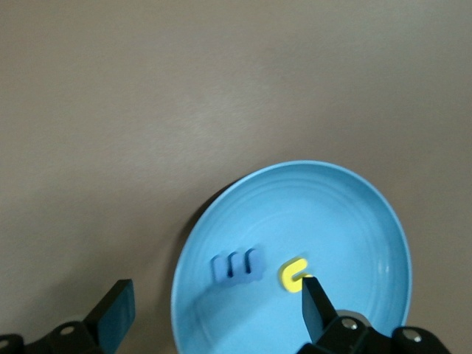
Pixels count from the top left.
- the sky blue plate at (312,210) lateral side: right
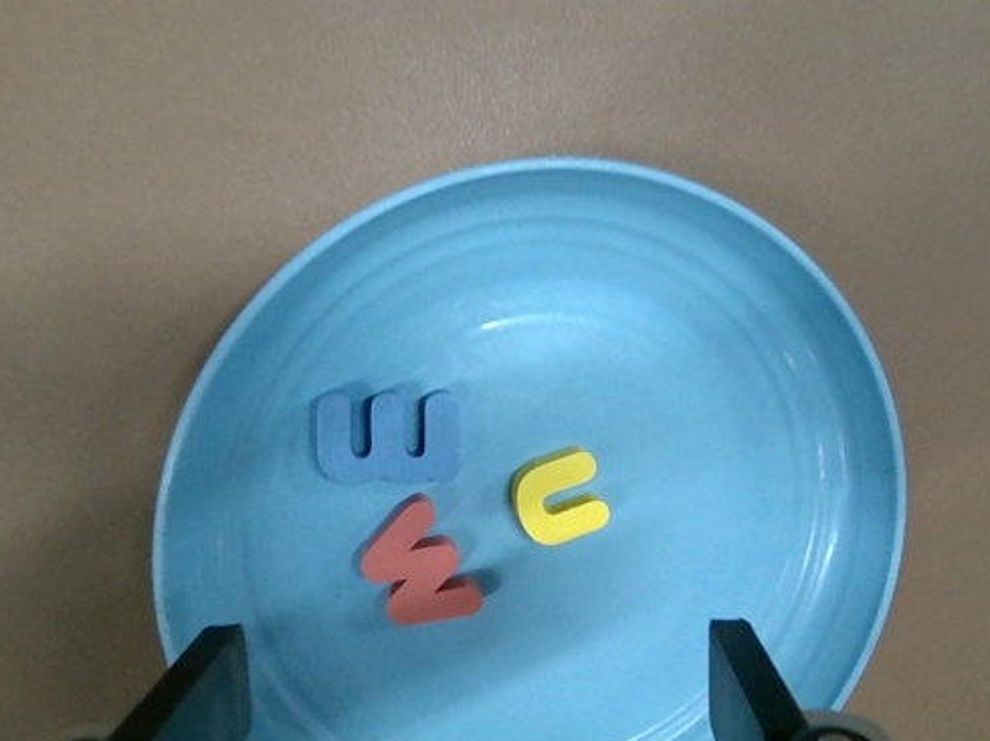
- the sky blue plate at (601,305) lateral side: right
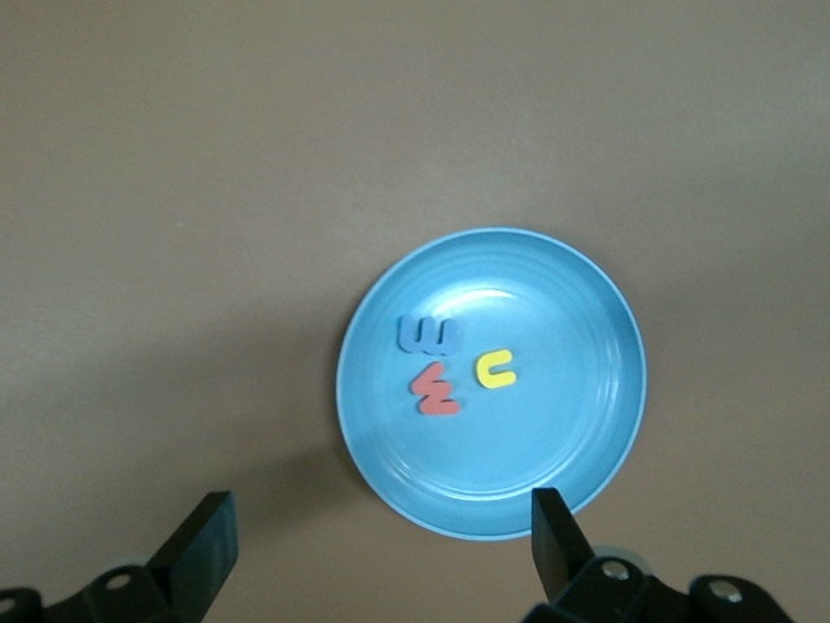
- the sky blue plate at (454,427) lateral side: right
